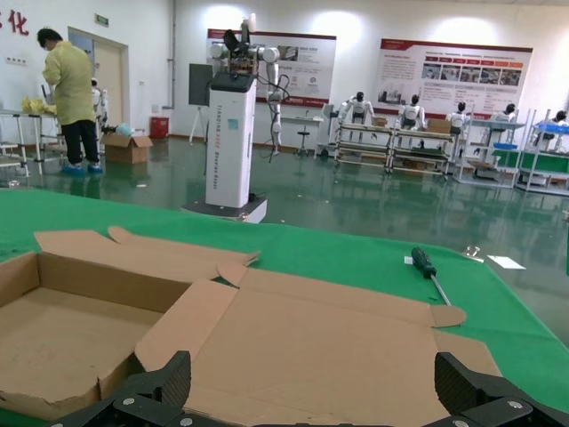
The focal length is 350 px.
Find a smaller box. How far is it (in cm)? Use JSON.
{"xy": [129, 150], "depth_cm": 528.5}
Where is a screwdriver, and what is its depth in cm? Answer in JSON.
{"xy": [421, 260], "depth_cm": 65.1}
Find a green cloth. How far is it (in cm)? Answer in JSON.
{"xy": [528, 353], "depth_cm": 43.3}
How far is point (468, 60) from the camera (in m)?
6.030
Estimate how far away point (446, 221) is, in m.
3.758
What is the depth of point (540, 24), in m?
5.728
